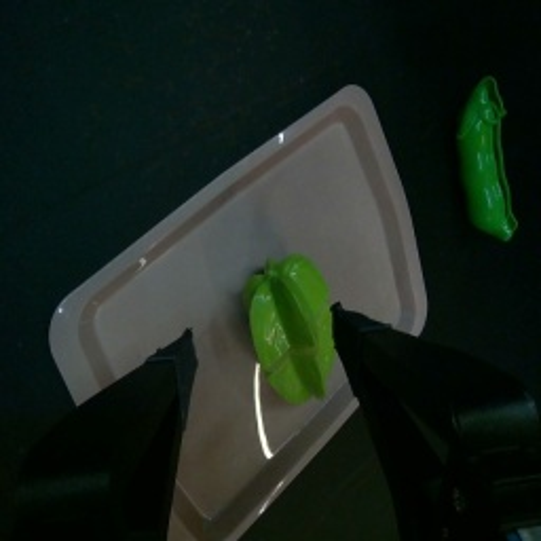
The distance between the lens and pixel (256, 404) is twenty-one centimetres.
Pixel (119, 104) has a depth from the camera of seventeen centimetres.
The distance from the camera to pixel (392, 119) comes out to twenty-three centimetres.
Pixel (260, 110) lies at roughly nineteen centimetres from the camera.
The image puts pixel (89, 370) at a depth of seventeen centimetres.
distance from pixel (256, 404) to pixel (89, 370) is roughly ten centimetres
